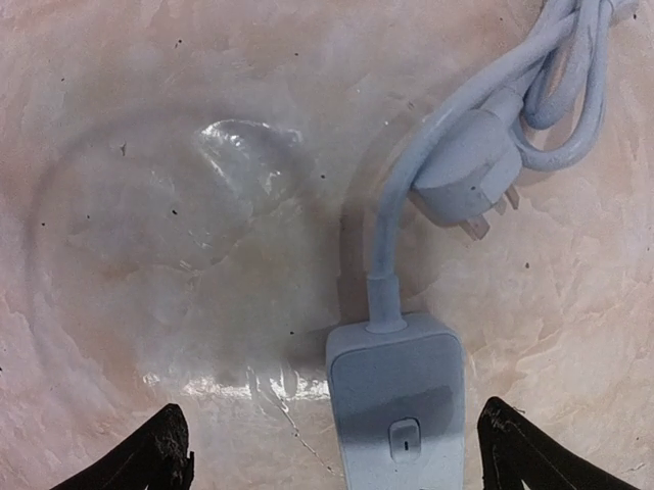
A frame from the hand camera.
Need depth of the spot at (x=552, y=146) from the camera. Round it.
13 cm
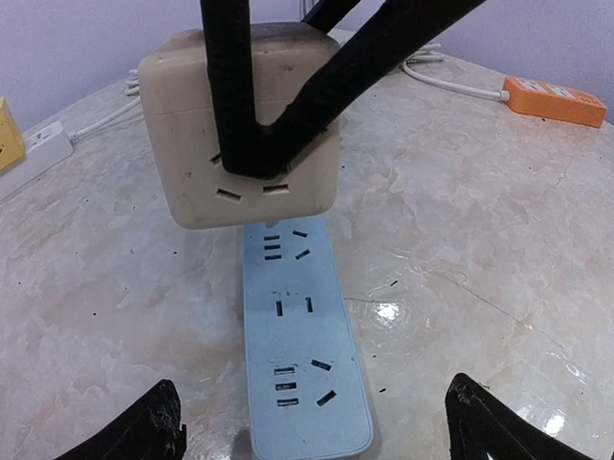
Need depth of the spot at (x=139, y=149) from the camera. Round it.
29 cm
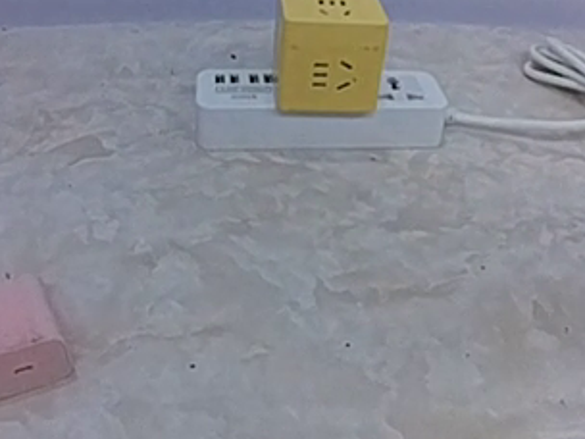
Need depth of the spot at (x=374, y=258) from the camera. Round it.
35 cm
